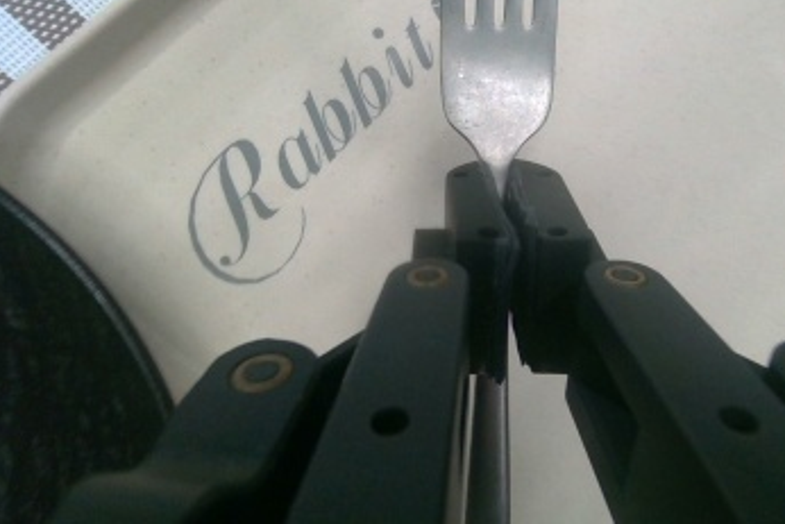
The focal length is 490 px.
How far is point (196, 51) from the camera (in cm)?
12.5
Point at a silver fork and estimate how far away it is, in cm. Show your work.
Position in the image: (495, 53)
Edges: (443, 87), (550, 87)
Size in the image = 550 − 443 = 107 px
Physical size ≈ 2.4 cm
Depth = focal length × physical size / size in the image = 490 × 2.4 / 107 = 11.0 cm
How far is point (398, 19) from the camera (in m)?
0.134
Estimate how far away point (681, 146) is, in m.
0.153
